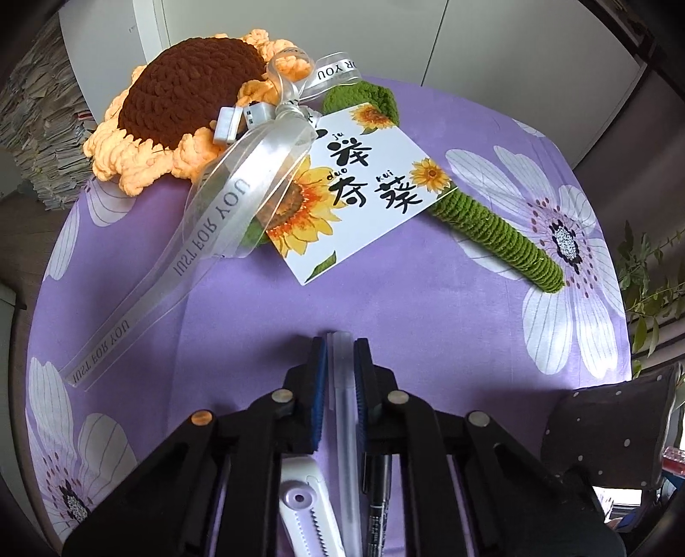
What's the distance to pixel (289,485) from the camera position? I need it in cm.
8.6 cm
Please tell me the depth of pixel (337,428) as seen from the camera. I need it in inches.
4.4 in
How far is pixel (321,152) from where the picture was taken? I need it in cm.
13.7 cm
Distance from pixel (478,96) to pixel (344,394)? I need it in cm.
60.4 cm
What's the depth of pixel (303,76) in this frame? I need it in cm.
14.0 cm
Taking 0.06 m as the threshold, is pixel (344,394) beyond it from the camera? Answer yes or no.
yes
